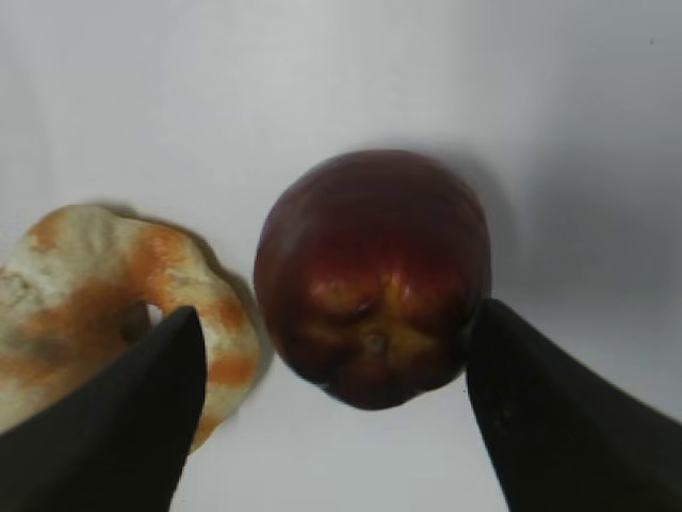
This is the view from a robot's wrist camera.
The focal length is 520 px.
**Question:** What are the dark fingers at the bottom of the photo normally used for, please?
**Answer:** Gripping and picking up objects

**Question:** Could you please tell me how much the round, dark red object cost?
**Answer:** I can't tell its price from the photo.

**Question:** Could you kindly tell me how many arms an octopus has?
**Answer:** Eight arms

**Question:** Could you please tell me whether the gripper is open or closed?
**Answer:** It's open

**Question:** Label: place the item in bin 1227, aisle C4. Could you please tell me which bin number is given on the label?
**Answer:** Bin 1227

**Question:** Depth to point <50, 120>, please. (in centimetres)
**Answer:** 19.7 centimetres

